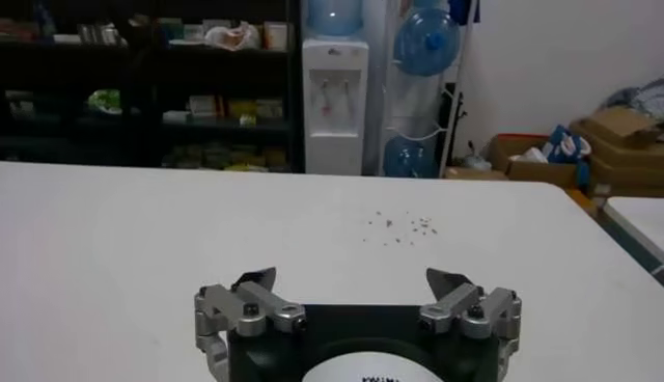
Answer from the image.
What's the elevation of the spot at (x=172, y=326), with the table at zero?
0.0 centimeters.
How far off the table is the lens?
32.2 centimeters.
